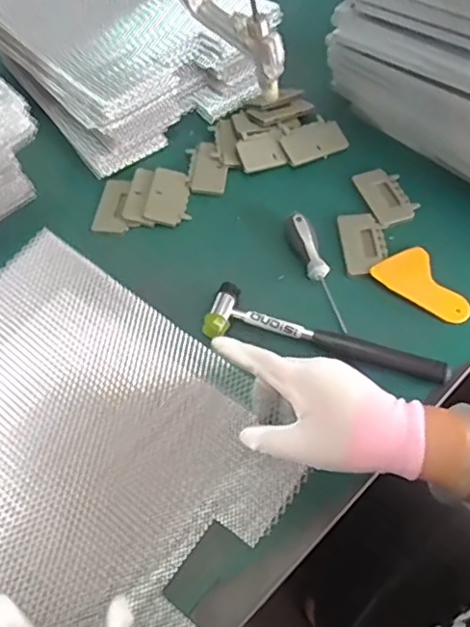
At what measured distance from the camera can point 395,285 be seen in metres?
0.63

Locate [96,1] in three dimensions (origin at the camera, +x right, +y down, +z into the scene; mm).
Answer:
(-173, -389, 712)

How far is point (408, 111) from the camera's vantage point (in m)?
0.68

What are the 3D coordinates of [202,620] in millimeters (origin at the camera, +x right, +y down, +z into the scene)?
(-26, 250, 469)

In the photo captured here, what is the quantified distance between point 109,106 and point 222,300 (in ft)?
0.86

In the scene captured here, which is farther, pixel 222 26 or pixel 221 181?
pixel 221 181

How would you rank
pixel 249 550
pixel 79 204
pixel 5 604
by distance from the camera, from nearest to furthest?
pixel 5 604, pixel 249 550, pixel 79 204

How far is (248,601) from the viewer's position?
483 millimetres

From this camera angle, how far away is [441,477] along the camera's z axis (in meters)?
0.43

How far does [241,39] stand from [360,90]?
432mm

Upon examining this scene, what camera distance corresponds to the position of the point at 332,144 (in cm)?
74.4

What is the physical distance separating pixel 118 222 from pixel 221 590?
0.42 meters

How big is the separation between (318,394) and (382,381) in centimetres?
16.5

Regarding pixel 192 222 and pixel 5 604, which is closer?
pixel 5 604

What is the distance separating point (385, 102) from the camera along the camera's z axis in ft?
2.28

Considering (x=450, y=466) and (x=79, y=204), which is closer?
(x=450, y=466)

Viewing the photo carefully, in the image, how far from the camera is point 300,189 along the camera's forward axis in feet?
2.33

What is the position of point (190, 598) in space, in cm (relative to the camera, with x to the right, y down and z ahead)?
(-3.7, 23.5, 47.5)

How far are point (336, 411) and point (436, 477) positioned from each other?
0.09 metres

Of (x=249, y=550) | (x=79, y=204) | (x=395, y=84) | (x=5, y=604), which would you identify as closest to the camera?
(x=5, y=604)

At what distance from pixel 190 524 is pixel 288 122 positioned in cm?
52.0

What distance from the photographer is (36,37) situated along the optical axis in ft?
2.42

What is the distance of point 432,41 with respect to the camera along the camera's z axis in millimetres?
583
